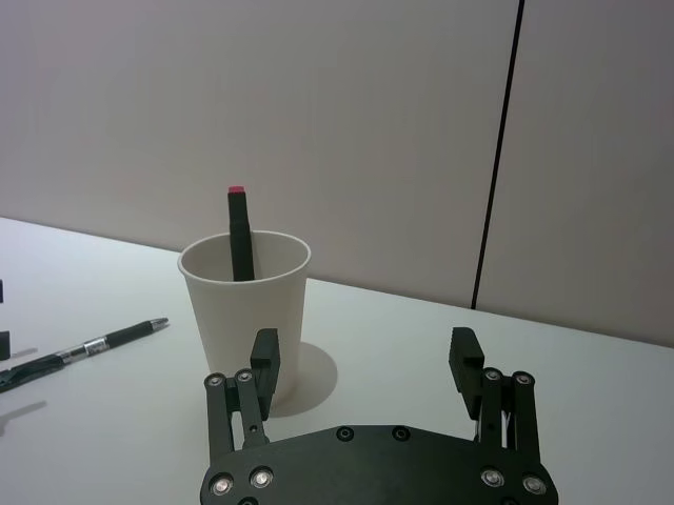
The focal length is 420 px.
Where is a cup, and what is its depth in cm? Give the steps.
Location: (233, 310)
Endpoints: (193, 308), (301, 321)
Size in pixels = sqrt((301 - 193)^2 + (321 - 308)^2) = 109 px
Real size: about 7.1 cm
Depth = focal length * real size / size in pixels = 420 * 7.1 / 109 = 27.4 cm
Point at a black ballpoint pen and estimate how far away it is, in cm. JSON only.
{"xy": [45, 365], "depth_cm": 33.0}
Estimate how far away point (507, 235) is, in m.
0.401
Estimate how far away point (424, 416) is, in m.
0.299
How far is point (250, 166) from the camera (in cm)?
47.8
